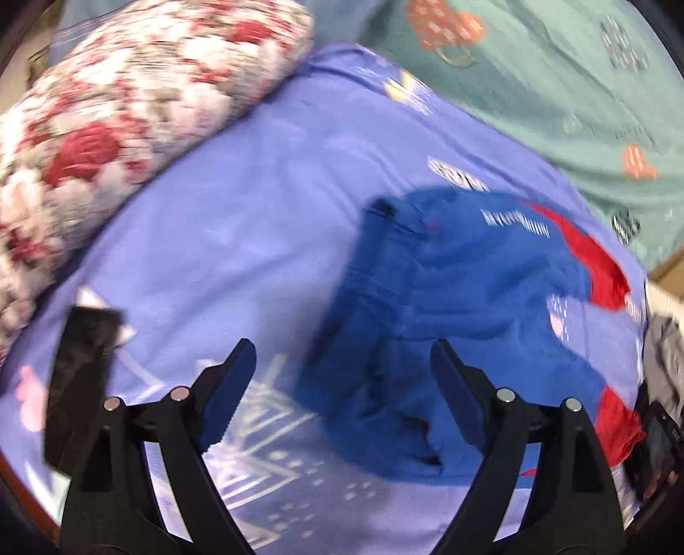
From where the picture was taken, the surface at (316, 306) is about 0.209 m away.
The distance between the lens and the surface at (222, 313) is 0.186 m.
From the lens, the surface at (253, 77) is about 0.271 m away.
